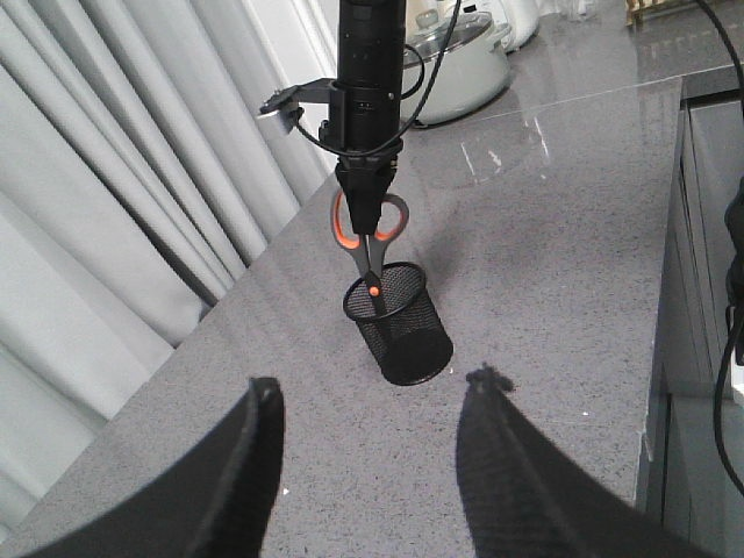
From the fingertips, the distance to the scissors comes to 43.8cm.
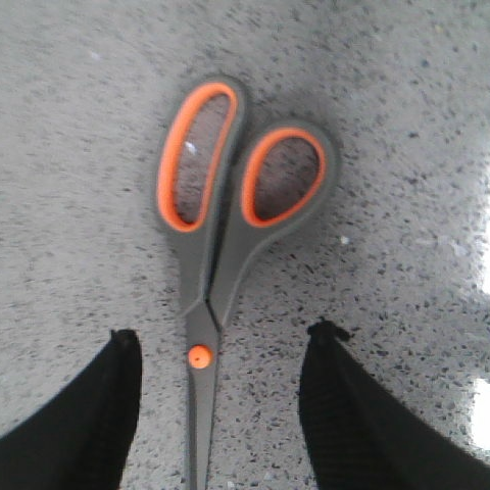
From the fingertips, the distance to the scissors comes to 10.5cm.
